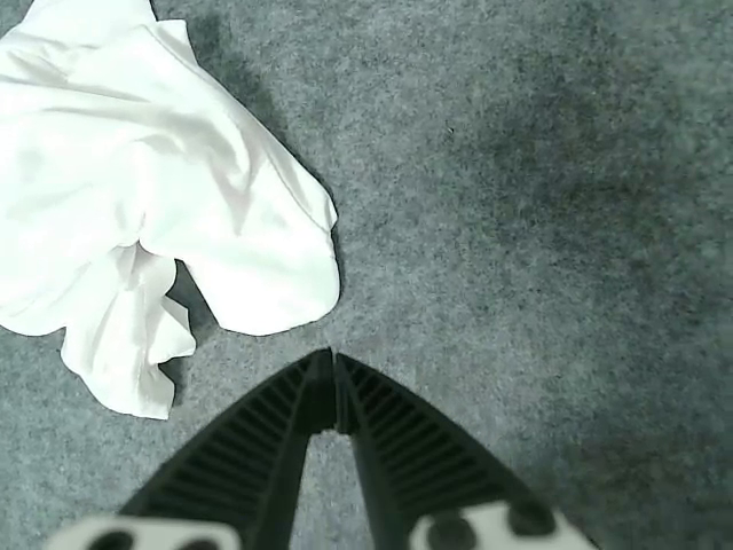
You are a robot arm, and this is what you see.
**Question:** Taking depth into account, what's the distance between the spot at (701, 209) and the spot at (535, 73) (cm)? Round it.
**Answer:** ~10 centimetres.

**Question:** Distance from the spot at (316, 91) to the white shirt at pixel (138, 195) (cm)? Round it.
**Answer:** ~10 centimetres.

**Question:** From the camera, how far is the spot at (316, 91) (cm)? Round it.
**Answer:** ~26 centimetres.

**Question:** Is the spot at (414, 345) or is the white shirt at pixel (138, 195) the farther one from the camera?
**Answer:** The spot at (414, 345).

